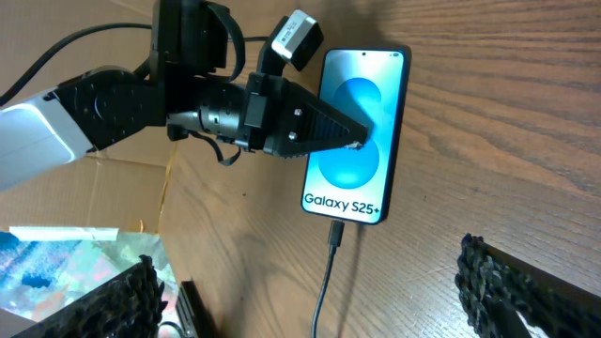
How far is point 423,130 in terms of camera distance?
0.817 ft

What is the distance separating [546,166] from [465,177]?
0.05 metres

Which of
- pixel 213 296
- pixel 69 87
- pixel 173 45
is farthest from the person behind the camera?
pixel 213 296

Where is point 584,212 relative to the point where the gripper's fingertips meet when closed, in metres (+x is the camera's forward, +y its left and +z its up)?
(0.069, -0.156, 0.010)

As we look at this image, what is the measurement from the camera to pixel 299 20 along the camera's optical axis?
26.9 centimetres

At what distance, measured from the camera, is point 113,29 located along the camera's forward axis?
0.73 meters

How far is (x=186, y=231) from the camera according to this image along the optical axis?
693 millimetres

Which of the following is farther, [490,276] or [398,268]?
[398,268]

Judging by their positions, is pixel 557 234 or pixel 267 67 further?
pixel 267 67

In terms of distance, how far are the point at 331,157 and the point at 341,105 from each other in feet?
0.17

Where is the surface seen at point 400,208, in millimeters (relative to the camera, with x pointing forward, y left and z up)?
(256, -86, -35)

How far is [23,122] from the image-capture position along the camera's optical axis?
0.23 m

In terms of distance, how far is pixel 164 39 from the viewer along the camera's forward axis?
267 millimetres

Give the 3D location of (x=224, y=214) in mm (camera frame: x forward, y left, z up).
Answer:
(536, 128, -83)

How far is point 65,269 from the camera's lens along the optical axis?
0.83 meters

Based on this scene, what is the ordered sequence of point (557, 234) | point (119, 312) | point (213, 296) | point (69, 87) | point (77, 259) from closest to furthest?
point (119, 312) < point (557, 234) < point (69, 87) < point (213, 296) < point (77, 259)

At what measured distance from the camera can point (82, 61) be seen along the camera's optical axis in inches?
28.26

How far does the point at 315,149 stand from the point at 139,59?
2.340 ft

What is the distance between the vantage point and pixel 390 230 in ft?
0.86

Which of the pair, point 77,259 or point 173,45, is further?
point 77,259

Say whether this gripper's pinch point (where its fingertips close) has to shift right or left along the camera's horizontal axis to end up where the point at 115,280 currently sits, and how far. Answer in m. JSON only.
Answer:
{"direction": "left", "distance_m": 0.048}

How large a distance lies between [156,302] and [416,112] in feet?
0.77

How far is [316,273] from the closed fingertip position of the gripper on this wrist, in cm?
24.5

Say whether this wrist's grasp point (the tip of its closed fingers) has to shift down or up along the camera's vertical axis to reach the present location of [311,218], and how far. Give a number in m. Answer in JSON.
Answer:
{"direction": "down", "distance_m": 0.023}

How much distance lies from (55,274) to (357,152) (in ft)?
3.10

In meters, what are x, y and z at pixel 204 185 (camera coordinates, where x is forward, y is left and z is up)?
(0.641, 0.196, -0.037)

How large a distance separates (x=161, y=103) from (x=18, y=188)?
725mm
